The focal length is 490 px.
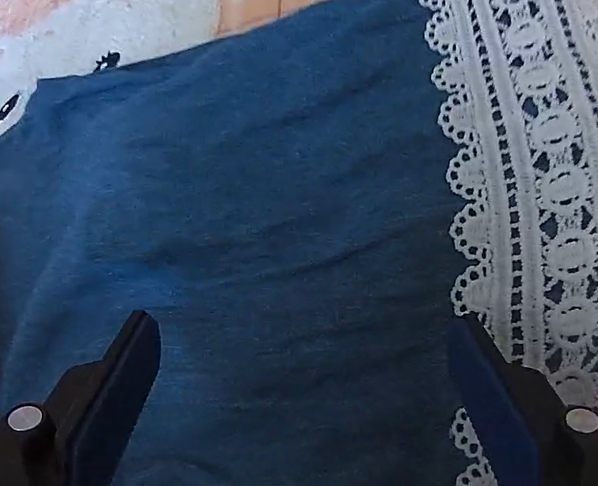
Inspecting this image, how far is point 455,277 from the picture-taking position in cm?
14.0

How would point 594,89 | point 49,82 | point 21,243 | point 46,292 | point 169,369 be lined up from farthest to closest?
point 49,82 > point 21,243 > point 46,292 > point 169,369 > point 594,89

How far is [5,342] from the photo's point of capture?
0.704 feet

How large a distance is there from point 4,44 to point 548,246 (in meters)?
0.522

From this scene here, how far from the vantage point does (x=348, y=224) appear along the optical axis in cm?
16.2

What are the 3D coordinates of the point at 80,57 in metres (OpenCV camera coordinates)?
(-0.168, -0.138, 0.325)

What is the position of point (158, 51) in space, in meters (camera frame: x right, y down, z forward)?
(-0.090, -0.119, 0.281)

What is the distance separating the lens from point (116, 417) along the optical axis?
0.287ft

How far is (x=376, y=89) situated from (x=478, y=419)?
12.2 centimetres

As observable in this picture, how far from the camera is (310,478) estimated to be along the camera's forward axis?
0.465 ft

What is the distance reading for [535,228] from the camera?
0.132 meters

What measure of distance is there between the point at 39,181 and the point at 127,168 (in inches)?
3.08

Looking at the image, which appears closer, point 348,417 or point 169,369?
point 348,417

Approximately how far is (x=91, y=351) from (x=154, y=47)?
0.196 m

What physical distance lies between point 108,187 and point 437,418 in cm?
16.8

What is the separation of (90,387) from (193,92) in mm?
151

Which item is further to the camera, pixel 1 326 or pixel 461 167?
pixel 1 326

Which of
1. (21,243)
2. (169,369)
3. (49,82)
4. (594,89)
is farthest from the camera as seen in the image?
(49,82)

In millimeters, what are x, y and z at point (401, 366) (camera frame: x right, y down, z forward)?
(30, 37, 139)

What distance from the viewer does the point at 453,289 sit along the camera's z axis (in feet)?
0.457

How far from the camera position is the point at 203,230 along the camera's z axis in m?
0.184

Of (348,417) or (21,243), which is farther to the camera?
(21,243)

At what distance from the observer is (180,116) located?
0.667 ft
